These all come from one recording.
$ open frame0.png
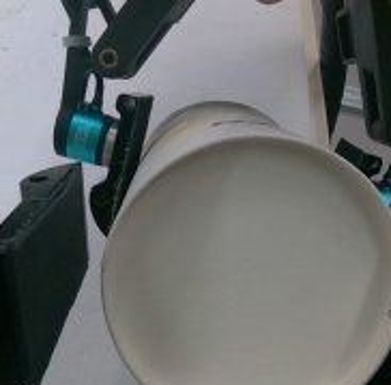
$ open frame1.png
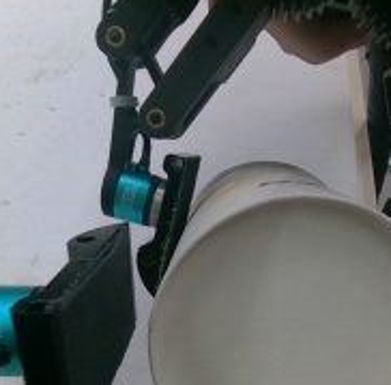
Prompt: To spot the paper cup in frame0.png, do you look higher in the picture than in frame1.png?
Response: yes

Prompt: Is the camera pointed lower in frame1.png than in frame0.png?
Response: no

